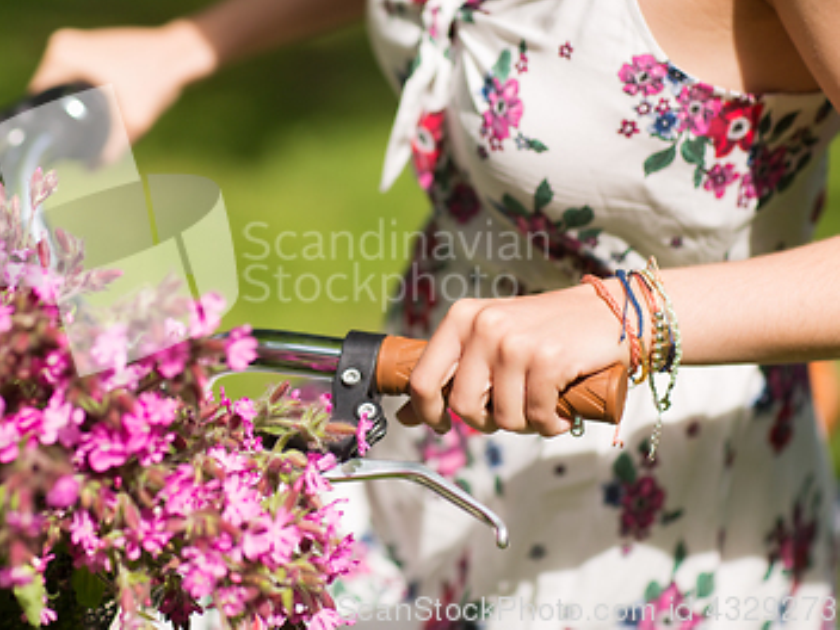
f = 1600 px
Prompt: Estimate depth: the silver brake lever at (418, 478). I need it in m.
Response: 0.769 m

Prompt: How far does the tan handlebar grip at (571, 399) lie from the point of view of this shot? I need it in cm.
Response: 77.7 cm

